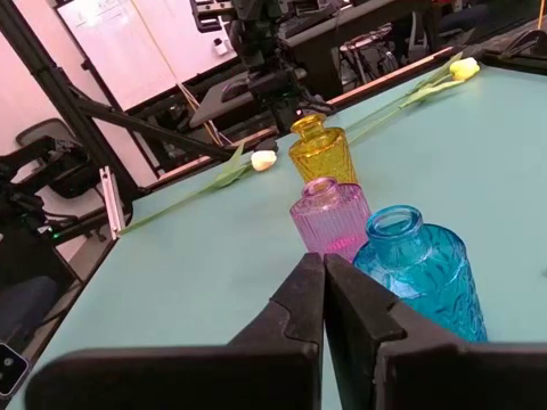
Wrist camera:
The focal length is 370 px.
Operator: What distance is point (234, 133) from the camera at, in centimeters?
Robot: 109.3 centimeters
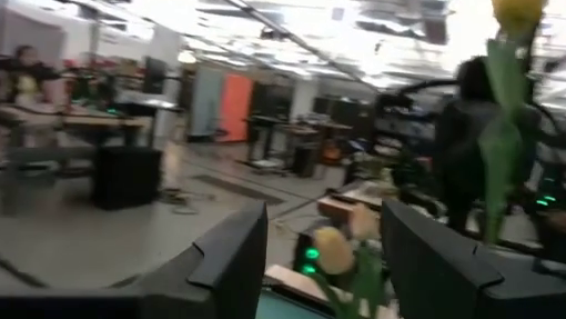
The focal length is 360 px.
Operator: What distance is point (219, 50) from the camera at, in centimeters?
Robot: 529.0 centimeters
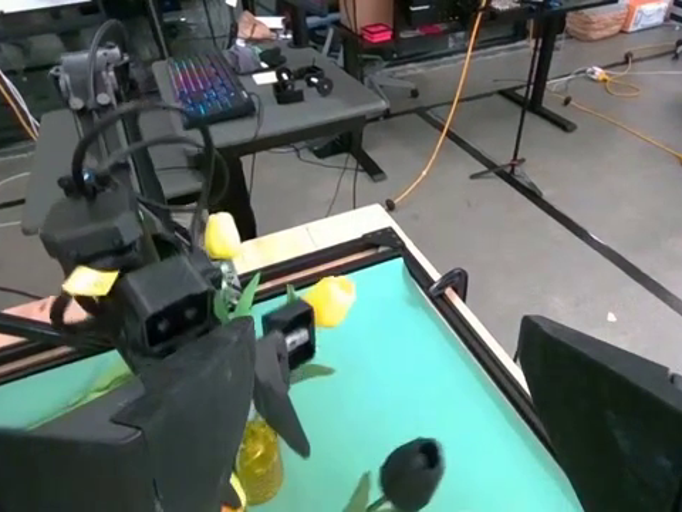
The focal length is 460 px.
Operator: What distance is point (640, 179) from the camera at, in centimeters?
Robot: 244.1 centimeters
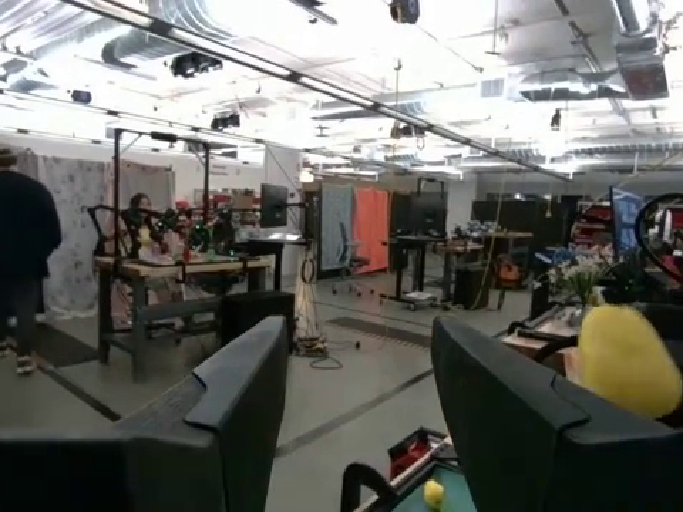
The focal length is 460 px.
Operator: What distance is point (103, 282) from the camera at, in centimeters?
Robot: 351.4 centimeters
